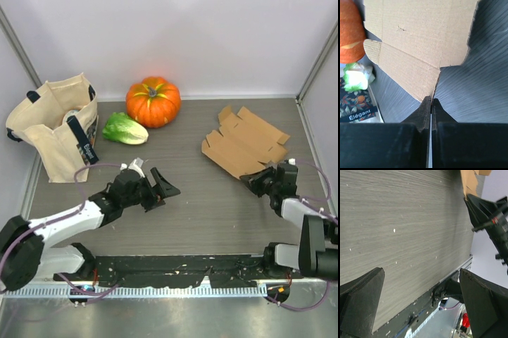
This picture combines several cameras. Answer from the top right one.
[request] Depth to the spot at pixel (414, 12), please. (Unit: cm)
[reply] That's 17.2 cm.
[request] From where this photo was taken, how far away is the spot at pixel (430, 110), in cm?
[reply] About 10.6 cm from the camera.
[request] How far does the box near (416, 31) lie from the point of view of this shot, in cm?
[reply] Depth: 17.4 cm.
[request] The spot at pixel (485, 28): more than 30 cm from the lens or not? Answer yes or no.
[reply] no
